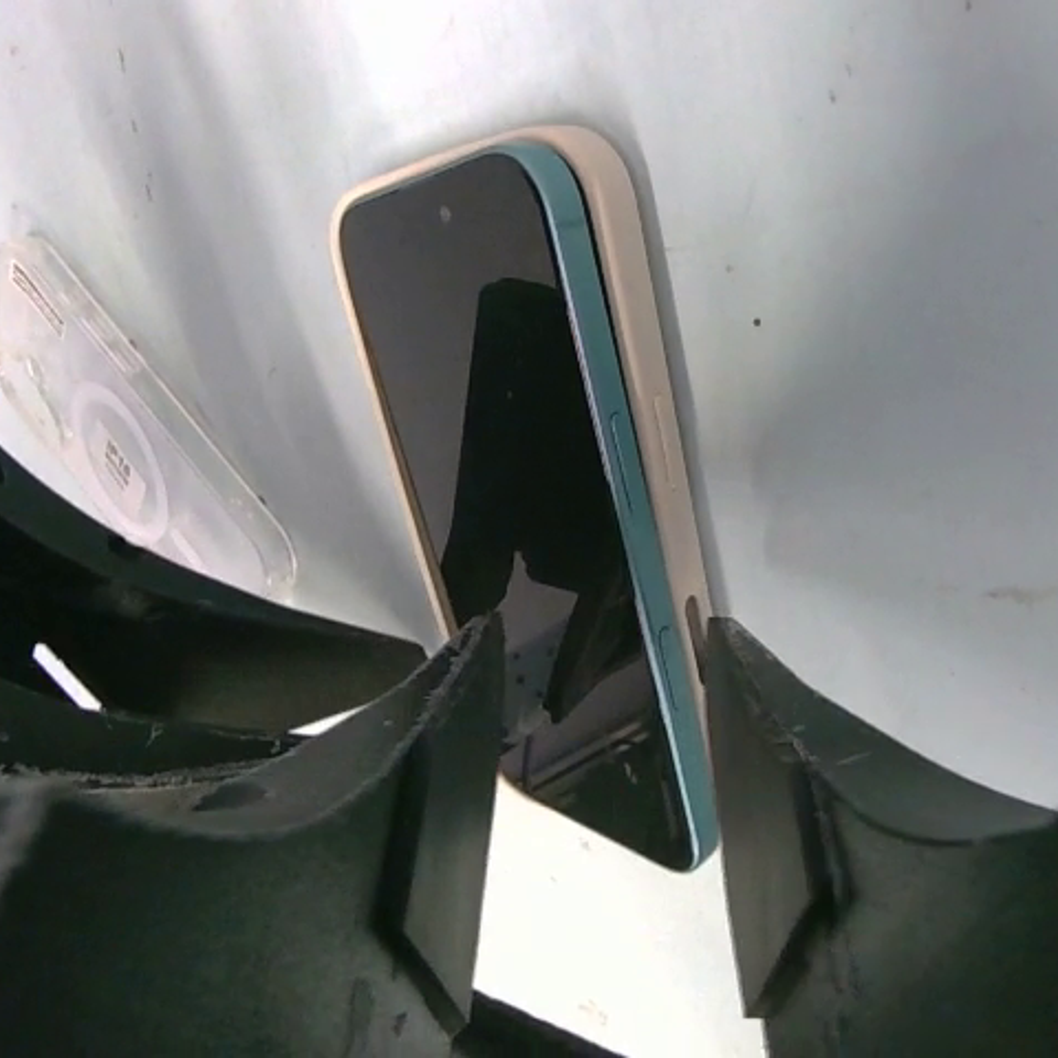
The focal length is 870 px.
Check the length of the phone.
Roughly 14.6 cm.
Find the distance between the phone and the camera.
Roughly 15.2 cm.
